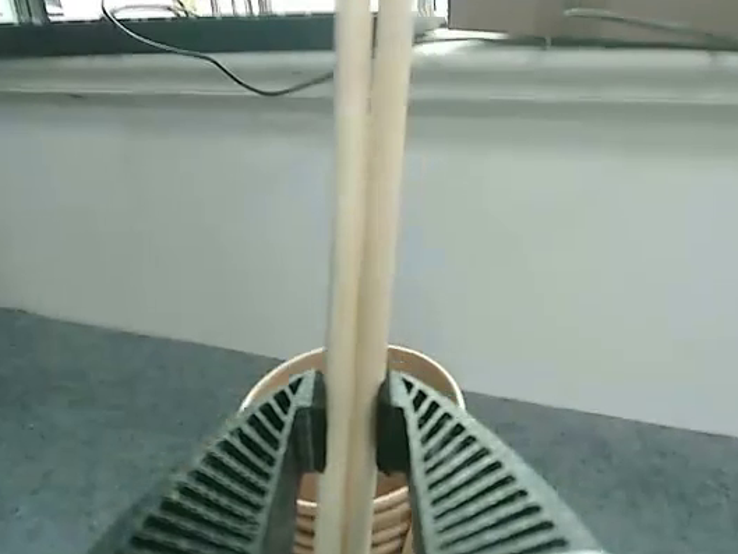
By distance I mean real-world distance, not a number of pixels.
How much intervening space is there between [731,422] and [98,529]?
16.62 inches

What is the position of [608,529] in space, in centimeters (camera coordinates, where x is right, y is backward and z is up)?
(14.2, -37.3, -15.0)

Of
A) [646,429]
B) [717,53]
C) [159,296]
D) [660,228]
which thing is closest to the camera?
[717,53]

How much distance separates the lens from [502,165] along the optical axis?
417mm

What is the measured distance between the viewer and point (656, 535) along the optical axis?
367 mm

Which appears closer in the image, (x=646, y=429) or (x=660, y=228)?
(x=660, y=228)

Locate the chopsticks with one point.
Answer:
(366,138)

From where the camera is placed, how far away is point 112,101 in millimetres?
541

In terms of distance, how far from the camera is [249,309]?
57.1cm

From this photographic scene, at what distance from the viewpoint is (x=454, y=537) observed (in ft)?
0.273

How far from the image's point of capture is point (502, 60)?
0.369m

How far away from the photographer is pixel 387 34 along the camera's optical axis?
103mm

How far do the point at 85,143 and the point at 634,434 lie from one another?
515 millimetres

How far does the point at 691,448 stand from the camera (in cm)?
42.8

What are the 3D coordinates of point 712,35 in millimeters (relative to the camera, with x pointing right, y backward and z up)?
(177, -316, 124)

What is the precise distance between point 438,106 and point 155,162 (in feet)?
0.870

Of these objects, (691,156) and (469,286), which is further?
(469,286)

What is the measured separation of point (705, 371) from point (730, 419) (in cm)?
3.9
